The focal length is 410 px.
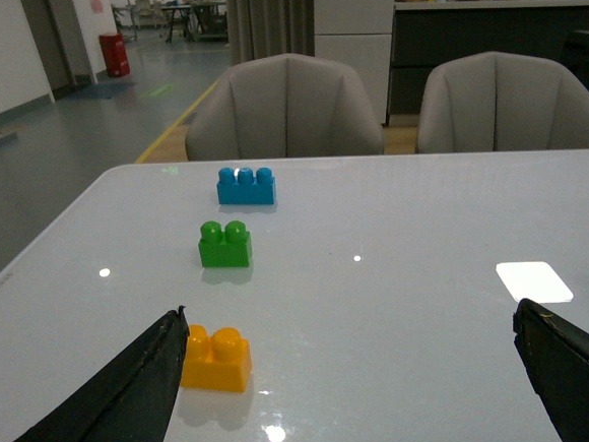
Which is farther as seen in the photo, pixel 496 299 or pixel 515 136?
pixel 515 136

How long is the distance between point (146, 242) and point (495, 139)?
869 millimetres

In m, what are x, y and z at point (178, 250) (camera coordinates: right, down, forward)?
(-0.169, 0.043, 0.595)

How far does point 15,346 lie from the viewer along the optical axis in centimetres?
45.2

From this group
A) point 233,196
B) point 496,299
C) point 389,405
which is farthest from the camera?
point 233,196

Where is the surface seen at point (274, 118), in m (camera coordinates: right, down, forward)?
(-0.049, -0.254, 1.008)

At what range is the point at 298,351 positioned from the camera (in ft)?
1.391

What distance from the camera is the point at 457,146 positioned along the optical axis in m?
1.014

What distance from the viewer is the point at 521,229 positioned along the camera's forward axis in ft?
1.991

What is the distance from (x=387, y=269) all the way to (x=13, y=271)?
520mm

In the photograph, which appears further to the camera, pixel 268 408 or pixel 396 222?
pixel 396 222

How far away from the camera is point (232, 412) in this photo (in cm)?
36.6

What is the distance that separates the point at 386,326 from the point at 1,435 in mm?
378

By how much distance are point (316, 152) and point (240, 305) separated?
1.956 ft

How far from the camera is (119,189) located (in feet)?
2.581

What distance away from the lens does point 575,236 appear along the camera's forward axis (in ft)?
1.912

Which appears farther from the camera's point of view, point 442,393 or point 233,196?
point 233,196

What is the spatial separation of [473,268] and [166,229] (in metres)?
0.459

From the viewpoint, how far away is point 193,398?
0.379 metres

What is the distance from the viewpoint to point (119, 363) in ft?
0.261

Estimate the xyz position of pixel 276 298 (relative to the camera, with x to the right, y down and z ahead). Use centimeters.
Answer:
(-2.2, 9.5, 49.9)

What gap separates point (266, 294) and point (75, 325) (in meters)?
0.225

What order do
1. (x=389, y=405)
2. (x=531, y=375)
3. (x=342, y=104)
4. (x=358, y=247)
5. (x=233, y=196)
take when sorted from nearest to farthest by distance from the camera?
(x=531, y=375)
(x=389, y=405)
(x=358, y=247)
(x=233, y=196)
(x=342, y=104)
